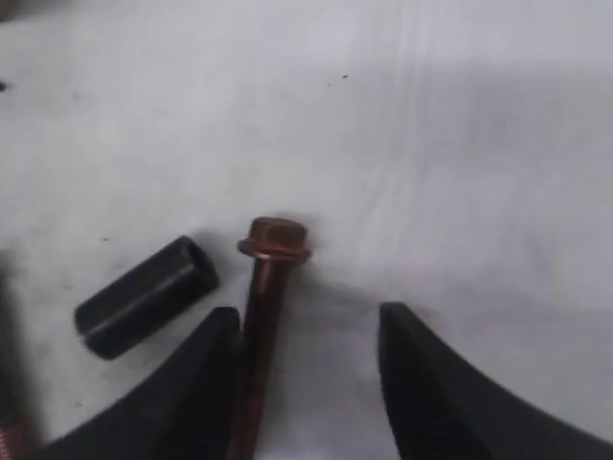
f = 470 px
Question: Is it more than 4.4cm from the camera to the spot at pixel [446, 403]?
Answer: yes

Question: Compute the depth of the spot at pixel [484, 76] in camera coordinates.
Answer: around 14.2cm

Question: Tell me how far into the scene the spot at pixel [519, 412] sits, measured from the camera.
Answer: around 7.1cm

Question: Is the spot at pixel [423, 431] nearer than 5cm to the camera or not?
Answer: no

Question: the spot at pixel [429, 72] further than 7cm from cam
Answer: yes

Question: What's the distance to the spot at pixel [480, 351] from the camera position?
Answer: around 14.3cm

